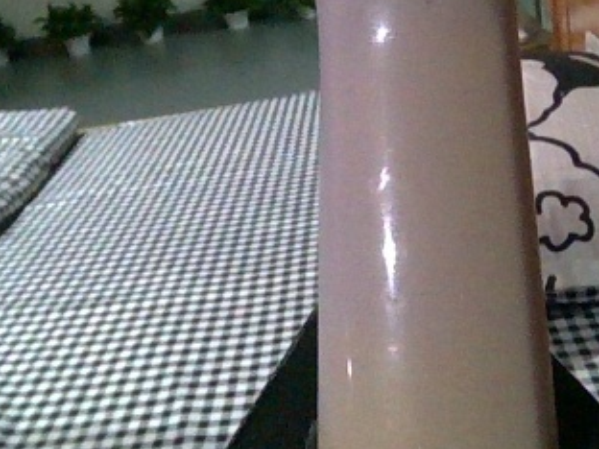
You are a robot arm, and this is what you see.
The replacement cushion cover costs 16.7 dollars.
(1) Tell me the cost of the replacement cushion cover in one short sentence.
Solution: The replacement cushion cover costs 16.7 dollars.
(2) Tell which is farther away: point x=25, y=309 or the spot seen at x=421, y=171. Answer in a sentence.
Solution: Of point x=25, y=309 and the spot seen at x=421, y=171, the one farther from the camera is point x=25, y=309.
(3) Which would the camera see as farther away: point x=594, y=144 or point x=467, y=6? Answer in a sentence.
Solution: Measured from the camera, the farther of point x=594, y=144 and point x=467, y=6 is point x=594, y=144.
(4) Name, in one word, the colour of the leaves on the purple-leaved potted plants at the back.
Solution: Green
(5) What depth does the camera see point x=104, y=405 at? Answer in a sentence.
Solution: Point x=104, y=405 sits 819 millimeters from the camera.
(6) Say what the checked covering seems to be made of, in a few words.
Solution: Woven fabric
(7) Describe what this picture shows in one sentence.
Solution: A glossy, pale pinkish-beige cylindrical object stands in front of a surface covered in black-and-white checked fabric, with potted plants in the background.
